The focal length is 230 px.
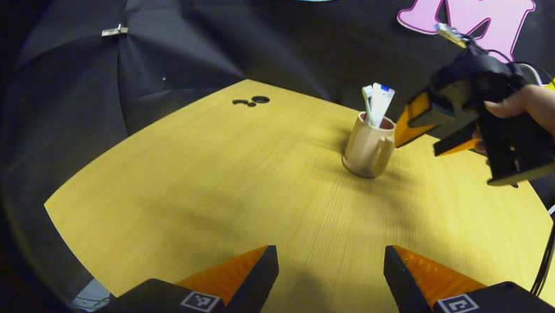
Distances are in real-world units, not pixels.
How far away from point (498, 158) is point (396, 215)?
0.705ft

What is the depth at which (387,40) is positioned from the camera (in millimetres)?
466

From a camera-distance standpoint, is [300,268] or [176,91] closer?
[300,268]

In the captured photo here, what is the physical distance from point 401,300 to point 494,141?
0.179 meters

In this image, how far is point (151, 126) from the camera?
0.448 m

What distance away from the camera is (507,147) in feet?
0.400

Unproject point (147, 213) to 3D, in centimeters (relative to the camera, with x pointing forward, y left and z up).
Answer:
(27.0, 18.8, -8.8)

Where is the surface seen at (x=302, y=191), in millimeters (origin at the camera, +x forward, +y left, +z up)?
(349, -37, -63)

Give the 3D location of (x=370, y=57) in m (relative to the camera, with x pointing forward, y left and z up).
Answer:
(0.526, -0.241, 0.311)

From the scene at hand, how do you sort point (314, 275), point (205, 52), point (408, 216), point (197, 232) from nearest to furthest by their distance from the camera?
point (314, 275) < point (197, 232) < point (408, 216) < point (205, 52)

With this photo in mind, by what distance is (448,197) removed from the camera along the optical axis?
1.160 feet

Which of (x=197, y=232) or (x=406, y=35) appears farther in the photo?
(x=406, y=35)

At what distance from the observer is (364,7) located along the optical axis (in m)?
0.421

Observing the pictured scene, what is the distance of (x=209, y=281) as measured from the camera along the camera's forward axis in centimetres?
10.3

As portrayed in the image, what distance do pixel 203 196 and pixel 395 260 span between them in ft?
0.883

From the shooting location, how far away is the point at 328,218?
30.5 centimetres

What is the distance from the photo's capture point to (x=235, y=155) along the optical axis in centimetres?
40.5

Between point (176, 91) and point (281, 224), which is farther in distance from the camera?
point (176, 91)

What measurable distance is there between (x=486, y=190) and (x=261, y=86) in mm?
751

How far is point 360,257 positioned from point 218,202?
0.682 feet

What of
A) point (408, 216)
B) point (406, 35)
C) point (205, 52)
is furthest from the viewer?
point (205, 52)

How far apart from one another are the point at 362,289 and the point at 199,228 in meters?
0.215

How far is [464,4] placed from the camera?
284 millimetres
